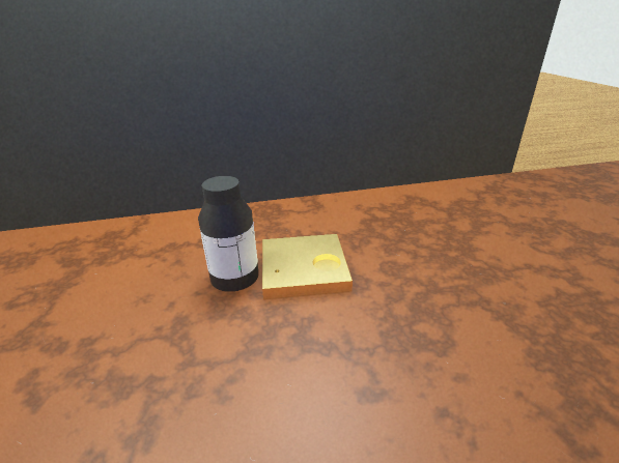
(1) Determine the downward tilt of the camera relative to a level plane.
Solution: 32°
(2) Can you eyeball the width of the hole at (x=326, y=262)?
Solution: 1 inch
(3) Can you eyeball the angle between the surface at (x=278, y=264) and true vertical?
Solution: 90°
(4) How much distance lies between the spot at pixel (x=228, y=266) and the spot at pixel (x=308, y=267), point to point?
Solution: 3 inches
